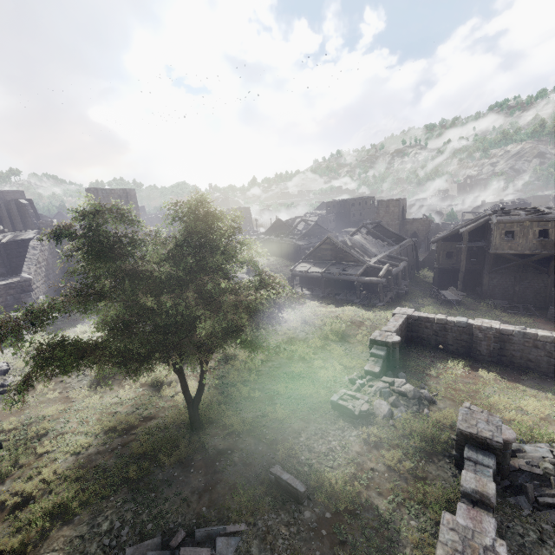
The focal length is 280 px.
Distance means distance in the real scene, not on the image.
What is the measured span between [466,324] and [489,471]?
11.2m

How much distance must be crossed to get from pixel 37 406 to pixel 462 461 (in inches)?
737

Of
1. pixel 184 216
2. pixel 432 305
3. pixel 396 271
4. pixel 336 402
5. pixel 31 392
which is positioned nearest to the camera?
pixel 184 216

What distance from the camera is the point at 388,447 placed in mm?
11055

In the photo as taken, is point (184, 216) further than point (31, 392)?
No

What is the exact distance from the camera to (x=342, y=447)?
1114 centimetres

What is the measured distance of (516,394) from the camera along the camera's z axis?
1423 centimetres

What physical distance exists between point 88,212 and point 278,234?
45.3 meters

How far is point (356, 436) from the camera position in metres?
11.6

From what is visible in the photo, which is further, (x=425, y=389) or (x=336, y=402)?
(x=425, y=389)

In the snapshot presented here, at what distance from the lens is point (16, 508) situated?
872 cm

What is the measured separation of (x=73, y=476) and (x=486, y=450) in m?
14.3

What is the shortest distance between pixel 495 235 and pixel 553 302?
7356 mm

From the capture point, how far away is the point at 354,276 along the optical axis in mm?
29312

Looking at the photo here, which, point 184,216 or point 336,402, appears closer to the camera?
point 184,216

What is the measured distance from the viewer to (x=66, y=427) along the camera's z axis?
40.2 ft

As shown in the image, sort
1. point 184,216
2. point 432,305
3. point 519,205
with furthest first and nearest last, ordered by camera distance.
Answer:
point 519,205
point 432,305
point 184,216

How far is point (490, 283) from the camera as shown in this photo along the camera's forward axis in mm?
29531

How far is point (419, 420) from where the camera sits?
41.4ft

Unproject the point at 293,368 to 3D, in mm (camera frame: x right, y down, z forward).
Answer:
(979, 5531, 16938)

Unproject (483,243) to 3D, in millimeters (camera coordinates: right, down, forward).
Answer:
(22567, -3753, 30406)

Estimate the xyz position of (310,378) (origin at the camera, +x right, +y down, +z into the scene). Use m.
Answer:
(1.92, 5.80, 15.93)

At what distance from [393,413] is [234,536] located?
8320 millimetres
